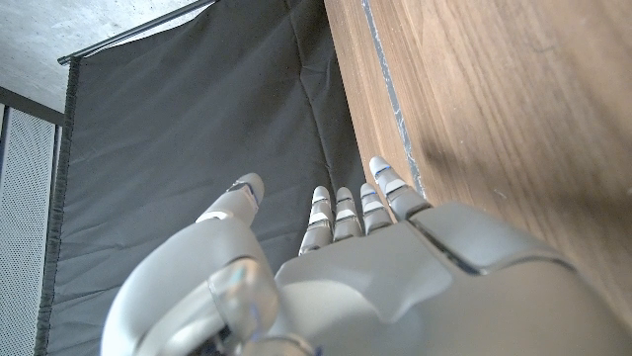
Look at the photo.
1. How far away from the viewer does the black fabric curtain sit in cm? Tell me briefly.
The distance from the camera to the black fabric curtain is 63.9 cm.
